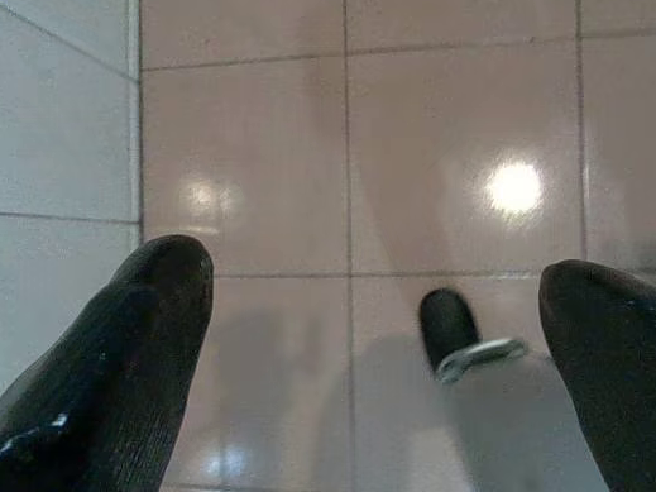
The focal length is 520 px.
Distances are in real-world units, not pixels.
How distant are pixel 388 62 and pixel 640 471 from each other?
2.169 feet

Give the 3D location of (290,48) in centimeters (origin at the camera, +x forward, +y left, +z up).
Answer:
(69.8, 5.2, 26.8)

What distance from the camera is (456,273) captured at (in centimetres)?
65.8

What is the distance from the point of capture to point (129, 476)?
0.07 meters

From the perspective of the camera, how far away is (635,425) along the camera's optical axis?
72 mm

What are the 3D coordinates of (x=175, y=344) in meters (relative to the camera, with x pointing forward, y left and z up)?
(0.080, 0.023, -0.015)

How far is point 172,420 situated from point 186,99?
27.84 inches

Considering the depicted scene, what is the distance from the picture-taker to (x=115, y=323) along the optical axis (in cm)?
6.9

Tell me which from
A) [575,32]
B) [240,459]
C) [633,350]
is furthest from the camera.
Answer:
[240,459]

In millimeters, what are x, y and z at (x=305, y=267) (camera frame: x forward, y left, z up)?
(697, 30, -29)

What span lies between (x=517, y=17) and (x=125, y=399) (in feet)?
2.32

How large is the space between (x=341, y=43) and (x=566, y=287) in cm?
65.6

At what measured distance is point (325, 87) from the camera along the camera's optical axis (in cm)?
68.9

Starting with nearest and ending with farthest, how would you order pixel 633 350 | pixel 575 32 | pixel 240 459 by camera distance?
1. pixel 633 350
2. pixel 575 32
3. pixel 240 459

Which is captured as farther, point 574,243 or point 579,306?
point 574,243

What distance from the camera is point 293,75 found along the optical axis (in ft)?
2.29

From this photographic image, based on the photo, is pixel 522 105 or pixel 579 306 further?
pixel 522 105

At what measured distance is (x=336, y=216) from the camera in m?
0.69

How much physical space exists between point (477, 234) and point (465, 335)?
128mm

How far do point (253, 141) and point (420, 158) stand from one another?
0.23 metres

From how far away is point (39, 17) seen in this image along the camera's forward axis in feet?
1.80

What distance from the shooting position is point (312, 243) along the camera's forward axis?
69.4 cm

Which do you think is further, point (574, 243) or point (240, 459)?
point (240, 459)
